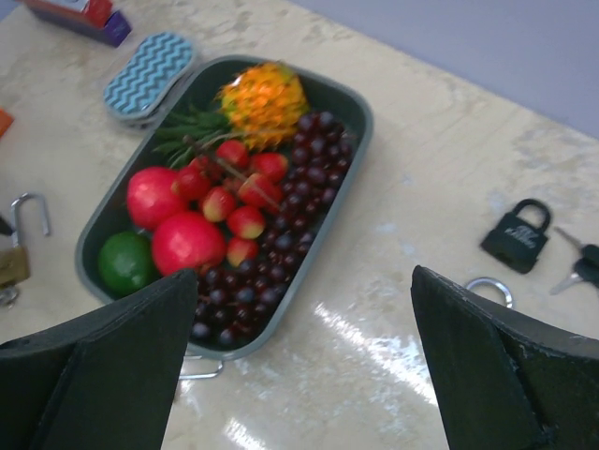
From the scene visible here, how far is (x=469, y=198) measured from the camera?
0.448 metres

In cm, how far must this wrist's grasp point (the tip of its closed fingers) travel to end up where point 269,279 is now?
24.7

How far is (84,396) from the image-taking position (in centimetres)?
7.4

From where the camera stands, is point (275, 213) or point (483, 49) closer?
point (275, 213)

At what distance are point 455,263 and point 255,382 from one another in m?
0.261

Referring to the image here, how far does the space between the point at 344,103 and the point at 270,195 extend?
0.152 meters

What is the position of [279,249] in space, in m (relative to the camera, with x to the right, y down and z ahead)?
(-0.031, 0.021, 0.412)

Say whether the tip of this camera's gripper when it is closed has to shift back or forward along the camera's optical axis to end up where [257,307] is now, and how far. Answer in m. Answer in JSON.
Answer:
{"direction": "forward", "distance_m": 0.232}

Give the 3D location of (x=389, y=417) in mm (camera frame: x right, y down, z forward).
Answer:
(85, 192, 375)

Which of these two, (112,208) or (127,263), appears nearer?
(127,263)

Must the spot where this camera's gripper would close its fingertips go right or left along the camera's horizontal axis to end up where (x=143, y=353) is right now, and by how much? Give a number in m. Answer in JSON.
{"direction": "left", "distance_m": 0.043}

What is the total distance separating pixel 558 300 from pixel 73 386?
45.9 centimetres

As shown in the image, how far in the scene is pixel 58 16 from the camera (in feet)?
1.912

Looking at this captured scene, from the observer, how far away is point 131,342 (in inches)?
3.67

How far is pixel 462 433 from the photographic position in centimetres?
10.1

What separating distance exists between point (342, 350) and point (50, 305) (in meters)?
0.367

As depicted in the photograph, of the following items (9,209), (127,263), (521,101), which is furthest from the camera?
(9,209)

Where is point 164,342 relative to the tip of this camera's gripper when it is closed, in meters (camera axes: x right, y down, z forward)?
(-0.043, 0.017, -0.035)

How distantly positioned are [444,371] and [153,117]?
50.2 centimetres

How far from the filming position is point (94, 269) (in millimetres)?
415

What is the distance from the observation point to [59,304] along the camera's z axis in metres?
0.457

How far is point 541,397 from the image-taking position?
0.219 ft

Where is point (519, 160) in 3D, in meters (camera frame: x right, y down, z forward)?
(0.268, -0.088, 0.458)

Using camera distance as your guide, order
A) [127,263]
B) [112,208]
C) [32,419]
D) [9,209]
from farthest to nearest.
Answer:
[9,209]
[112,208]
[127,263]
[32,419]

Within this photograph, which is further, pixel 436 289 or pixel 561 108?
pixel 561 108

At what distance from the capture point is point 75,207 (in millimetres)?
503

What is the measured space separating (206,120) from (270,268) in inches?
7.60
